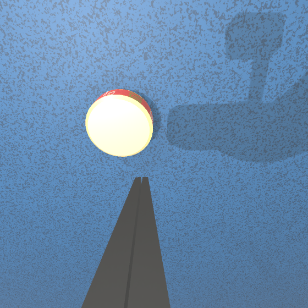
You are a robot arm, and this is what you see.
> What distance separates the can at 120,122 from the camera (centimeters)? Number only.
23.4
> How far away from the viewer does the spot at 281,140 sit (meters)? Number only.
0.285
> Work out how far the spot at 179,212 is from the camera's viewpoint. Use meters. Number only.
0.370
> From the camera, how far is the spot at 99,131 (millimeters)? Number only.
240
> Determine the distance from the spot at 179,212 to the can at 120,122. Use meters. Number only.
0.224
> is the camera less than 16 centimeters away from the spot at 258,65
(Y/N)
N
